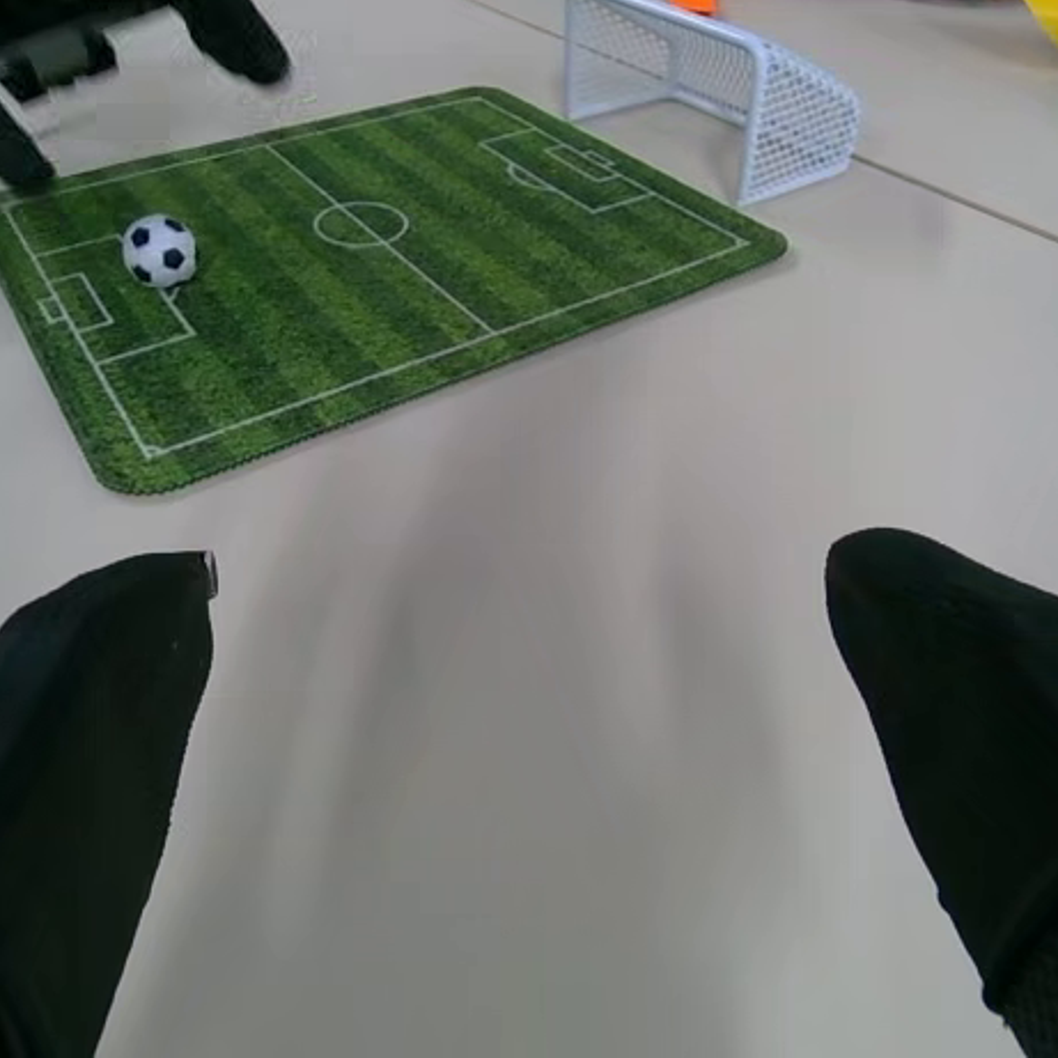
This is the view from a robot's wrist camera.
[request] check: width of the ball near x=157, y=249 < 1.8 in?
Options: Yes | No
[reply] Yes
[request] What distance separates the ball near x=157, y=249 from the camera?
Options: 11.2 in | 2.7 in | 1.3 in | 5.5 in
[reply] 11.2 in
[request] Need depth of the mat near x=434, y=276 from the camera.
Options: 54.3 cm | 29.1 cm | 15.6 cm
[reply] 29.1 cm
